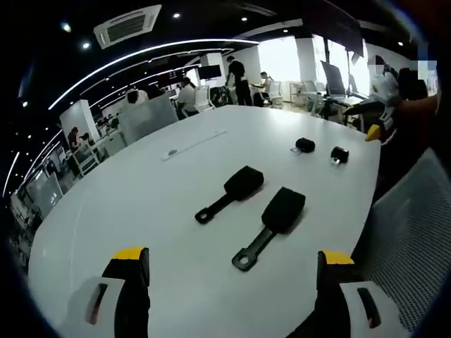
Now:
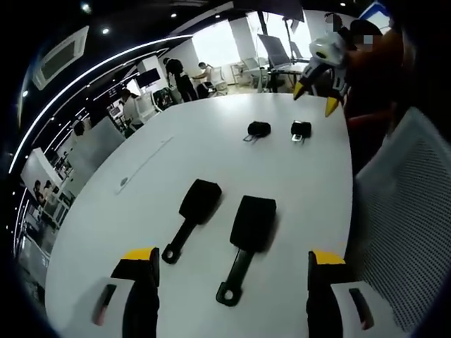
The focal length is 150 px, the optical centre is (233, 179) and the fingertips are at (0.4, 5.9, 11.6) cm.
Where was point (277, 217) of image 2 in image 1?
[304, 212]
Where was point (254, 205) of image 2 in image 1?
[288, 196]
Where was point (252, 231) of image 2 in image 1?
[281, 213]
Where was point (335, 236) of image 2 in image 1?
[346, 241]
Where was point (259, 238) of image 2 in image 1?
[285, 221]
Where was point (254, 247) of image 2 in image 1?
[279, 228]
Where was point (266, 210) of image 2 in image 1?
[296, 201]
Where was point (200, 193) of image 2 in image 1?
[246, 176]
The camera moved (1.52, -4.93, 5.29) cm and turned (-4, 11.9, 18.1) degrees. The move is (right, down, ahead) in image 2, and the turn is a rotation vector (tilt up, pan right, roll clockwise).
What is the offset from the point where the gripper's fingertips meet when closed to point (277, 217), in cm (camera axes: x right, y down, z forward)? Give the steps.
In image 1: (304, 212)
Lens distortion: small
With the camera's turn undone = (304, 212) rotated by (4, -11.9, -18.1) degrees = (273, 182)
Parallax in y = 182 - 217 = -35 px
Pixels from centre = 182 - 179 = 3 px
Depth = (focal length * move down - pixels from centre * move ahead) / parallax = (150 * (-4.93) - 3 * 5.29) / (-35) = (-739.5 - 15.87) / (-35) = -755.37 / (-35) = 21.6 cm
Right of the camera ~ 6.8 cm
Down from the camera ~ 5.8 cm
From the fingertips = (right, down, depth) - fingertips = (6.8, 5.8, 21.6) - (0.4, 5.9, 11.6) = (6.4, -0.1, 10.0) cm
Between the fingers? no
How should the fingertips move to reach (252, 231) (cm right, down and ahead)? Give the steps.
In image 1: (281, 213)
Lens distortion: small
With the camera's turn undone = (281, 213) rotated by (4, -11.9, -18.1) degrees = (255, 190)
Parallax in y = 190 - 231 = -41 px
Pixels from centre = 190 - 179 = 11 px
Depth = (focal length * move down - pixels from centre * move ahead) / parallax = (150 * (-4.93) - 11 * 5.29) / (-41) = (-739.5 - 58.19) / (-41) = -797.69 / (-41) = 19.5 cm
Right of the camera ~ 2.6 cm
Down from the camera ~ 7.1 cm
From the fingertips = (right, down, depth) - fingertips = (2.6, 7.1, 19.5) - (0.4, 5.9, 11.6) = (2.2, 1.2, 7.9) cm
Between the fingers? no
